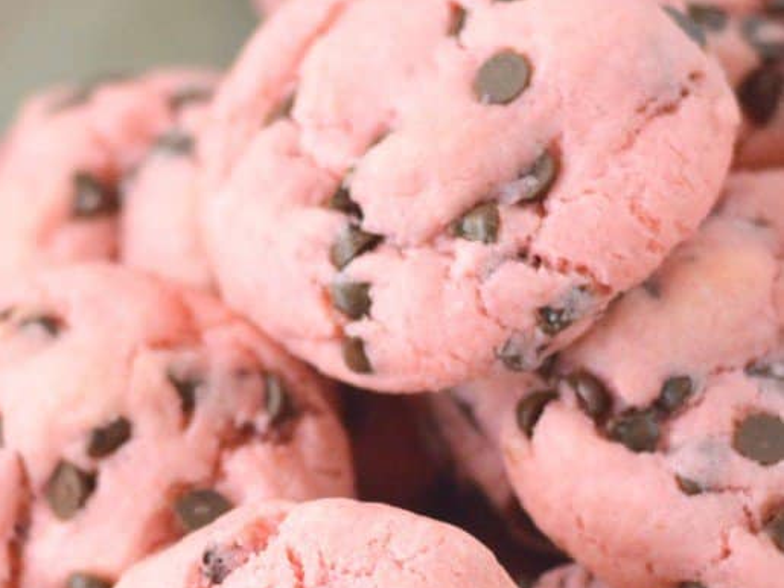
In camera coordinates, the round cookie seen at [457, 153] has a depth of 255 millimetres.
